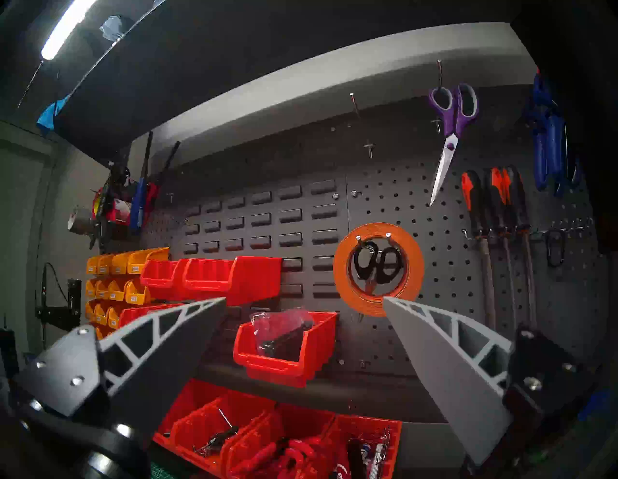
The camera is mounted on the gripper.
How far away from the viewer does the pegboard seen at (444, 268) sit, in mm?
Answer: 359
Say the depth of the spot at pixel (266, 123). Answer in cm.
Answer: 71.0
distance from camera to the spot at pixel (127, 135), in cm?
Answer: 78.1
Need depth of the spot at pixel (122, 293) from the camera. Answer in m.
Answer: 0.569
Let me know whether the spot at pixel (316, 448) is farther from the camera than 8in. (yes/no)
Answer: Yes
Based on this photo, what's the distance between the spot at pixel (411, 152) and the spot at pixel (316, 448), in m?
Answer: 0.481
